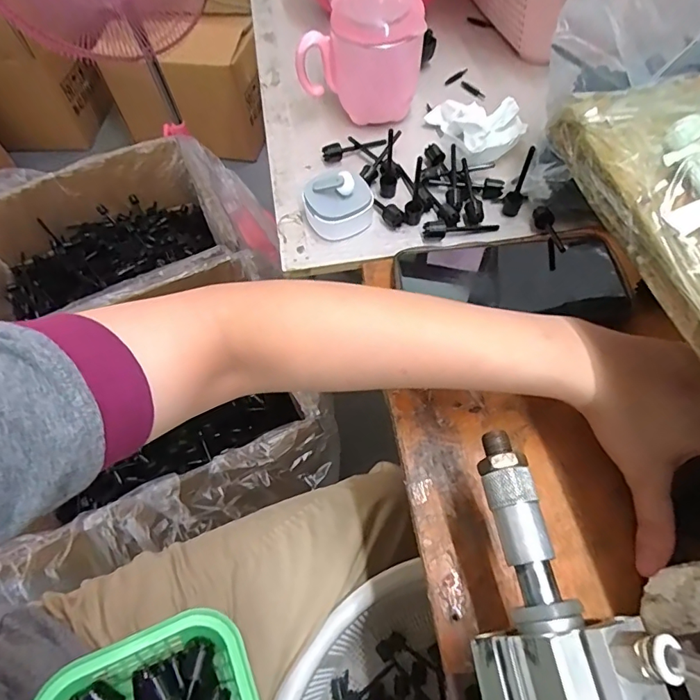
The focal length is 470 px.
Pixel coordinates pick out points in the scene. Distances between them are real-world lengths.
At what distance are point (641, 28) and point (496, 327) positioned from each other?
0.736 ft

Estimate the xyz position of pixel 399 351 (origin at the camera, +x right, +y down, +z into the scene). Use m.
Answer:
(0.026, 0.001, 0.242)

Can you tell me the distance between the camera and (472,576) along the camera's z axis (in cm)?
26.7

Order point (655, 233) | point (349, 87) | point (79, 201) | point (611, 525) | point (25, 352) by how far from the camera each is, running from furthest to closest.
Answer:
1. point (79, 201)
2. point (349, 87)
3. point (611, 525)
4. point (655, 233)
5. point (25, 352)

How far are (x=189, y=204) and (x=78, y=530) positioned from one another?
0.682m

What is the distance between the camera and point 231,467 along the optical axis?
56.4 centimetres

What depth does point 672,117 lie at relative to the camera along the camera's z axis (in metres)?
0.224

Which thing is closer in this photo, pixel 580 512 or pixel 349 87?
pixel 580 512

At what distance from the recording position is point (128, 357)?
207 millimetres

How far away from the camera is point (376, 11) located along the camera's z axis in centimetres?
38.2

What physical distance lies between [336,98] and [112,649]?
46.3 cm

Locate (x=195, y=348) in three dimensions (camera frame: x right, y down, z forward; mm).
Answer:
(-76, -1, 228)

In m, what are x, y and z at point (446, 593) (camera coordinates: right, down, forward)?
(0.055, 0.138, 0.263)

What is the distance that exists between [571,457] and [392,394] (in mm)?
120

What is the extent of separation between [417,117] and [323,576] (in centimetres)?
44.5

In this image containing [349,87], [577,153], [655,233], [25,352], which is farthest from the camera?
[349,87]

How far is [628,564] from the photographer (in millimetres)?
264

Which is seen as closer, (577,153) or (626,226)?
(626,226)

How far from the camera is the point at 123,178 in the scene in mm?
890

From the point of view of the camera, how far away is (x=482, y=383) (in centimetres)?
25.4

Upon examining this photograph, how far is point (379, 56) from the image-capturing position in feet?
1.307

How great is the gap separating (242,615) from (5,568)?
1.061 feet

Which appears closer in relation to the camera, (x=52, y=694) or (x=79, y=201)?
(x=52, y=694)
